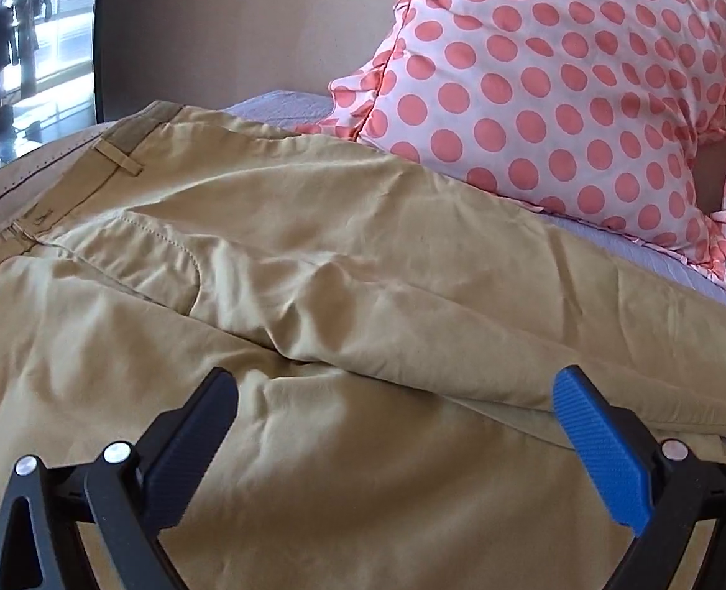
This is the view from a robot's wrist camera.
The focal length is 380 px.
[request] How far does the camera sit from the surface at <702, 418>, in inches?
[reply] 5.7 inches
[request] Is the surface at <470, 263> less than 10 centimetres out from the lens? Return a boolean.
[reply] False
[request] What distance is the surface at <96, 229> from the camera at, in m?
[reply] 0.166 metres
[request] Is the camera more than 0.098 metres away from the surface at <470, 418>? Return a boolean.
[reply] True
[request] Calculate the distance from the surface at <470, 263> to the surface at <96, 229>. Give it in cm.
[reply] 22.4 centimetres
